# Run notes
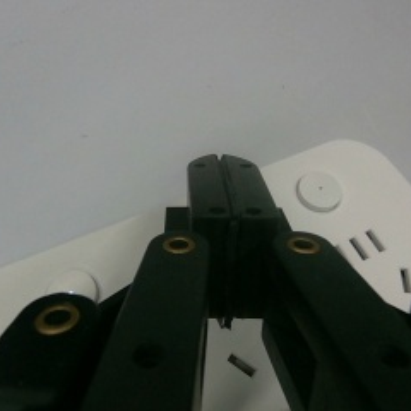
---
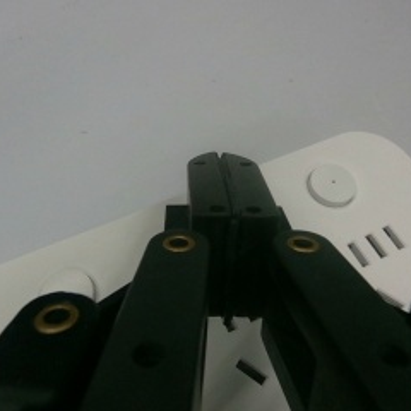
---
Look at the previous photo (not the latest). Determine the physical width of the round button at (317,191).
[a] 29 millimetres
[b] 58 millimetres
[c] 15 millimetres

c

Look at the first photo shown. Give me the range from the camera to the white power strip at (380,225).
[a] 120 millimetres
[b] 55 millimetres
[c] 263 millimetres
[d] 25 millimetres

a

